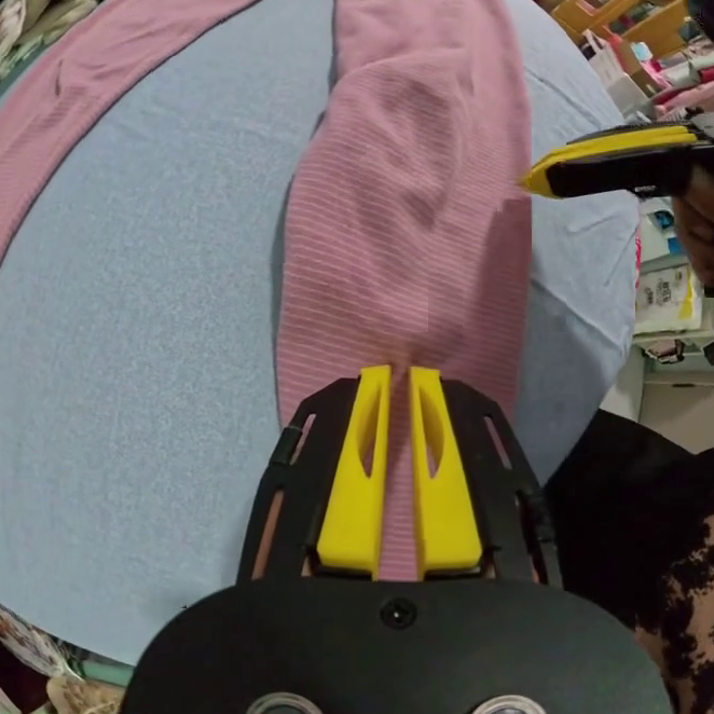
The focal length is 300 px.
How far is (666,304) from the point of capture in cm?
88.8

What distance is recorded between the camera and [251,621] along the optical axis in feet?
0.14

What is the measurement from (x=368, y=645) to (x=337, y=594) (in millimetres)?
11

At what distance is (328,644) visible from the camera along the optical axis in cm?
3.8

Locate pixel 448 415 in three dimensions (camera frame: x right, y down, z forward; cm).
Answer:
(3.0, 1.9, 9.6)

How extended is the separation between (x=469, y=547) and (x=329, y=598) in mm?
33

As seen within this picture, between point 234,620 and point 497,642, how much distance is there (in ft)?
0.16

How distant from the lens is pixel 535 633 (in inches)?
1.32

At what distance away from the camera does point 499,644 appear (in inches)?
1.33

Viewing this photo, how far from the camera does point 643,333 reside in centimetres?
109.5

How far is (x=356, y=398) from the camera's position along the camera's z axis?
0.11 meters

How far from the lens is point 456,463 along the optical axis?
79 mm

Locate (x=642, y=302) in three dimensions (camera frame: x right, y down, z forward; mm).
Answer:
(1327, -288, 1023)

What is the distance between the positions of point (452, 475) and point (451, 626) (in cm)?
4.2

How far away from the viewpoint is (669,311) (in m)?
0.87

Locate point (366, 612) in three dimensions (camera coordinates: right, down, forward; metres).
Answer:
(0.000, 0.045, 0.043)
